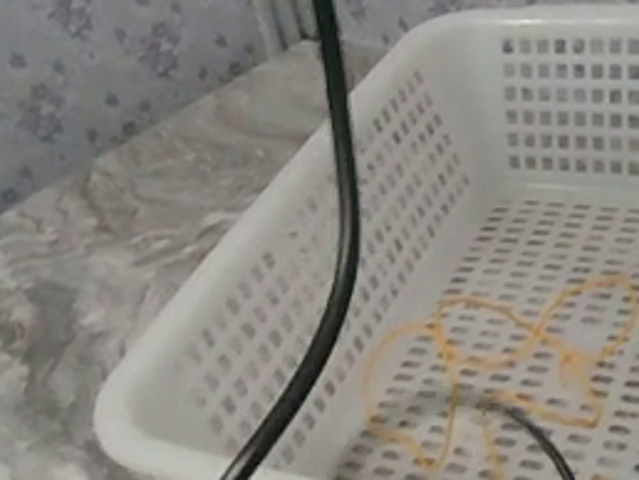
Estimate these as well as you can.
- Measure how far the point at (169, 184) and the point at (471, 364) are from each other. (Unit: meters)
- 0.317m
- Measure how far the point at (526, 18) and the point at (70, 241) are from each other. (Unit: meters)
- 0.341m
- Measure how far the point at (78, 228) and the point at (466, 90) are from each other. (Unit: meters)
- 0.293m
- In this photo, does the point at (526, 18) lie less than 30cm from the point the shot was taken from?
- No
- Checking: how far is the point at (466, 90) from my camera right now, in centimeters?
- 56.2cm
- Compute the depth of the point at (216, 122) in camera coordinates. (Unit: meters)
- 0.770m
